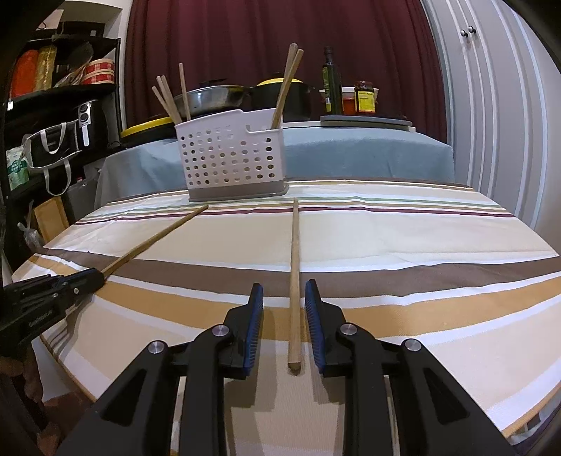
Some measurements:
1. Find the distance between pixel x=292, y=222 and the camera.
24.5 centimetres
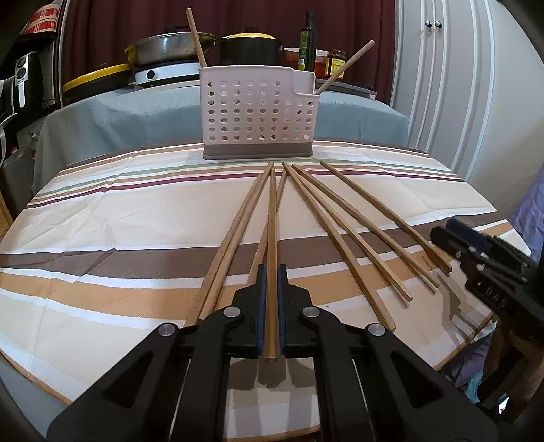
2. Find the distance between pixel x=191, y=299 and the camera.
12.9 centimetres
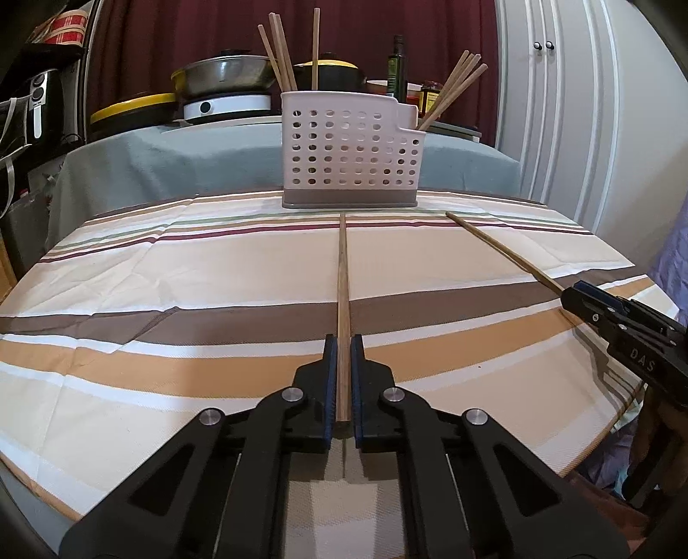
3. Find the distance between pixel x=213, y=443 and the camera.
5.1 centimetres
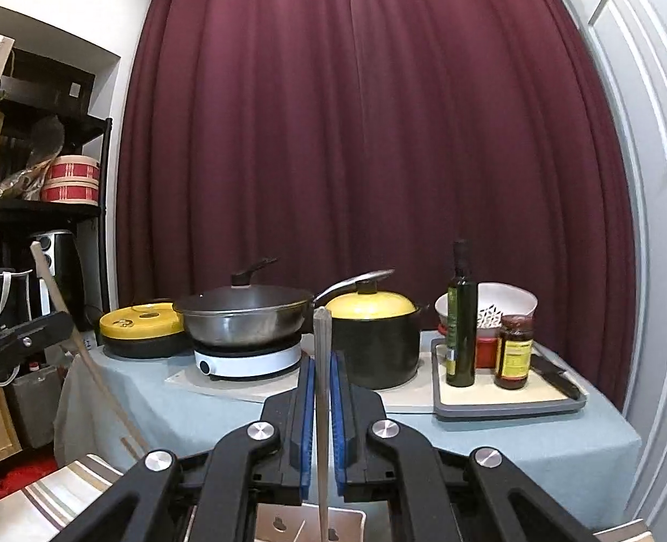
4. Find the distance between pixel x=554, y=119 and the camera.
71.6 centimetres
